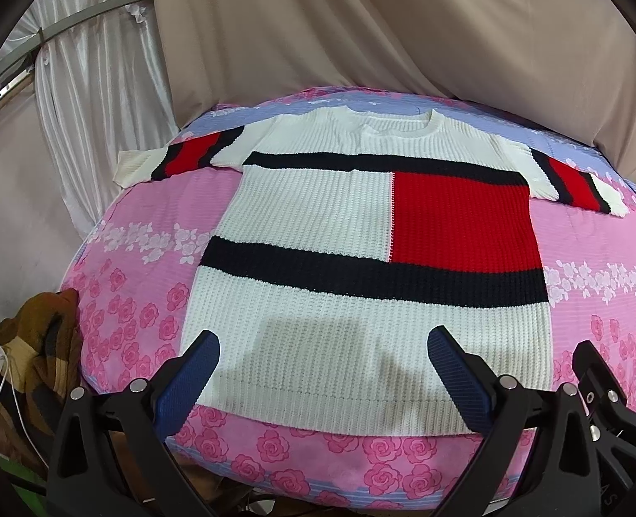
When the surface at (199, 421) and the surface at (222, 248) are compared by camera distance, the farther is the surface at (222, 248).
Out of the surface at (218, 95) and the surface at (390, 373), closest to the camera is the surface at (390, 373).
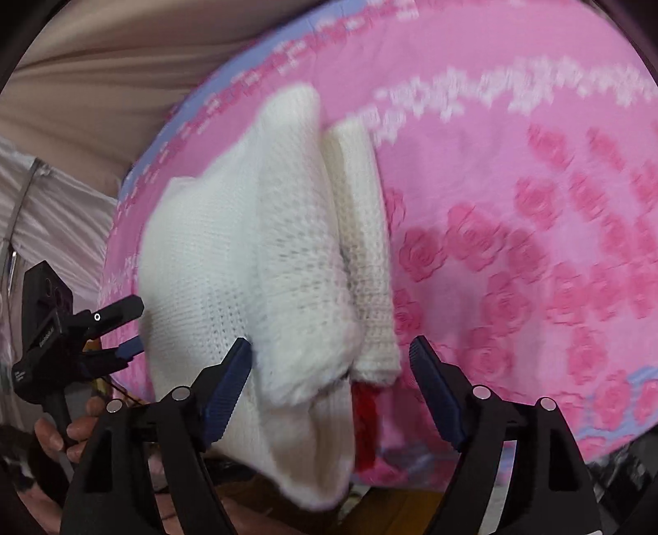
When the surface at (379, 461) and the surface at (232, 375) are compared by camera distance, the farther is the surface at (379, 461).
